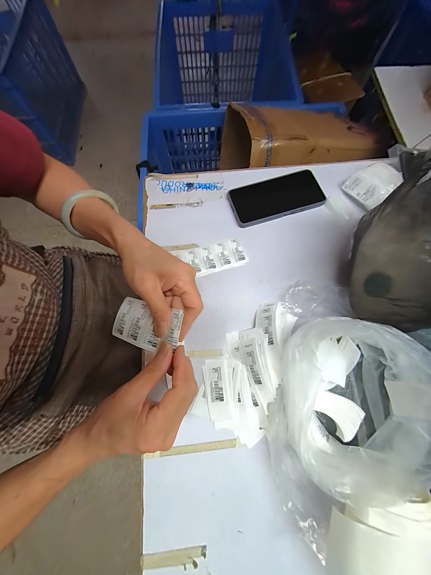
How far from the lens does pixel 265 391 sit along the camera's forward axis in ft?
0.856

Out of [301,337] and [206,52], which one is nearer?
[301,337]

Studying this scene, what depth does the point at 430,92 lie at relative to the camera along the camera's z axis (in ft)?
1.762

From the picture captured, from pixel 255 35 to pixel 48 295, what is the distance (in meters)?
1.859

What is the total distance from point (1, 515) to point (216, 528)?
8.73 inches

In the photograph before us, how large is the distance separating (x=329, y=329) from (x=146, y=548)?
334mm

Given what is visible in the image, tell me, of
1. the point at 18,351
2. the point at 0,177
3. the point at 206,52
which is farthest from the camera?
the point at 206,52

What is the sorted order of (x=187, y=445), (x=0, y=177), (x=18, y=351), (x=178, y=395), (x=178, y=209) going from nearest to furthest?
1. (x=178, y=395)
2. (x=0, y=177)
3. (x=18, y=351)
4. (x=187, y=445)
5. (x=178, y=209)

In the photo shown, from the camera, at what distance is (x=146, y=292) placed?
0.205 meters

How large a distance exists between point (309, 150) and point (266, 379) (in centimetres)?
64.4

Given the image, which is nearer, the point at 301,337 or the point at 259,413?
the point at 301,337

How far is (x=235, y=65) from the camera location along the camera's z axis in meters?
1.246

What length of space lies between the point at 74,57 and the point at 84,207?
265.6 centimetres

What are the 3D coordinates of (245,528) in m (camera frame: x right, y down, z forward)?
(0.037, 0.291, 0.241)

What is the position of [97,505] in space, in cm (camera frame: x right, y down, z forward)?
(-51.6, 95.2, 87.4)

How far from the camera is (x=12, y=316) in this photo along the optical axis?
20.9cm

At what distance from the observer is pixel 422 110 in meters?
0.577

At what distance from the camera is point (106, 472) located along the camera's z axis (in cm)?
94.4

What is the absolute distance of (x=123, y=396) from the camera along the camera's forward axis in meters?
0.181

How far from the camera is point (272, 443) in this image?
247 mm

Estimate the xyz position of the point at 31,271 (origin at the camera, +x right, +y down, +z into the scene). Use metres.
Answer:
(-0.210, -0.018, 0.228)

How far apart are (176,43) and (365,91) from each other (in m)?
1.089
